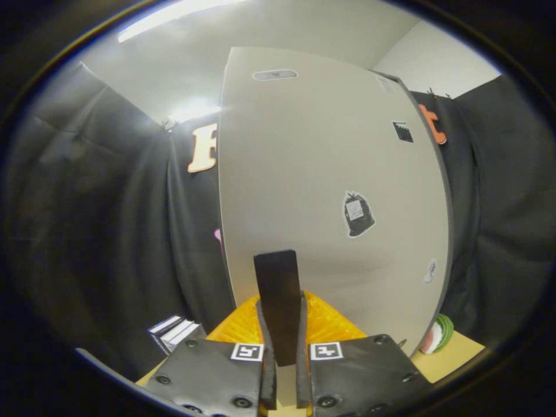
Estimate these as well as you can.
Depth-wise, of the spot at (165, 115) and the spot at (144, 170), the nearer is the spot at (144, 170).
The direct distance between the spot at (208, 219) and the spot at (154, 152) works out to 51.0cm.
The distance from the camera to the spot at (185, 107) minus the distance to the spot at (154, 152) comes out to 16.8cm.
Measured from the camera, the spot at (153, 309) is 57.3cm away.
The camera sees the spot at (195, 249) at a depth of 78.9cm.
